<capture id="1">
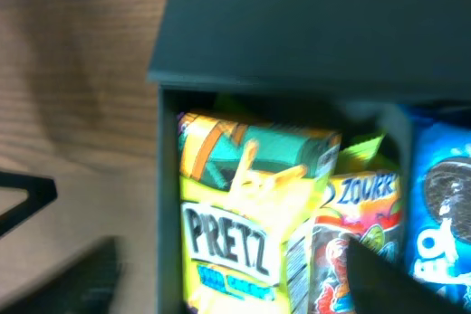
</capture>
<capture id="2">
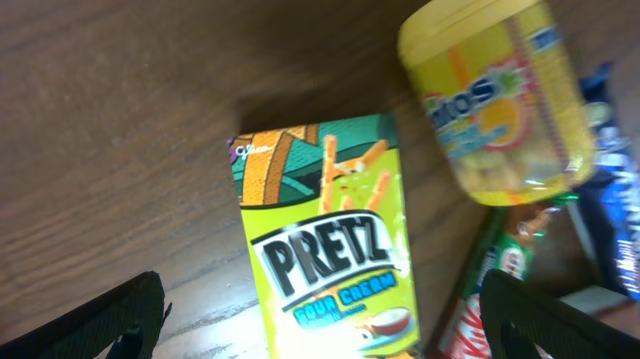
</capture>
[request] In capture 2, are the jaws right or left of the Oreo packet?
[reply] left
